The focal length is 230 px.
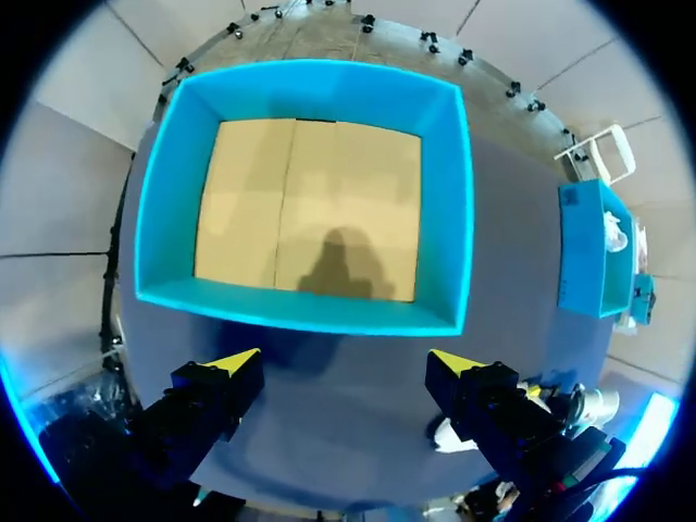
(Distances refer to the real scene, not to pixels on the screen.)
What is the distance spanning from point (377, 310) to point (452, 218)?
14.1 cm

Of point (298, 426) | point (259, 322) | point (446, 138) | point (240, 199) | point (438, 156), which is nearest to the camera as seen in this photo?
point (259, 322)

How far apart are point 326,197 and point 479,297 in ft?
1.016

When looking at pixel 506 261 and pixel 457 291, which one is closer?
pixel 457 291

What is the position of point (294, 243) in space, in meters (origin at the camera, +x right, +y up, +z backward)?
(-0.076, 0.034, -0.331)

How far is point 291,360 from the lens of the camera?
0.341 metres

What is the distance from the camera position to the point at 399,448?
365mm

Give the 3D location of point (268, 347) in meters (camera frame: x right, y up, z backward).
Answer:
(-0.124, -0.129, -0.337)

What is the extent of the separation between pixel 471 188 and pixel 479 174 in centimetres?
20.2

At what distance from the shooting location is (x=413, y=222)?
0.341m

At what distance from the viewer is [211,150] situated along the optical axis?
309 mm

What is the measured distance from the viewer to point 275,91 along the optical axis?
0.243m

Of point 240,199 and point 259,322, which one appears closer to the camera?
point 259,322

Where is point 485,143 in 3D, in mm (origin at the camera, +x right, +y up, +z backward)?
(278, 246, -348)

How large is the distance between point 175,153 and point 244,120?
0.146 m

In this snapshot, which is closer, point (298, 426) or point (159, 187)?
point (159, 187)

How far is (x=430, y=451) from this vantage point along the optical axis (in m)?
0.371

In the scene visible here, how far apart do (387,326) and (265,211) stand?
24.2 centimetres

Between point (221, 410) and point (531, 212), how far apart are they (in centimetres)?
55.5

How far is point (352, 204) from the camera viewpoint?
33.3 cm

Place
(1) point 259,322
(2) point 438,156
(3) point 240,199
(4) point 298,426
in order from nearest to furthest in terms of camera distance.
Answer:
(1) point 259,322
(2) point 438,156
(3) point 240,199
(4) point 298,426

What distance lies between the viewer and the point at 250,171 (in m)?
0.319

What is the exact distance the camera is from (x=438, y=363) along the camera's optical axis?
9.1cm
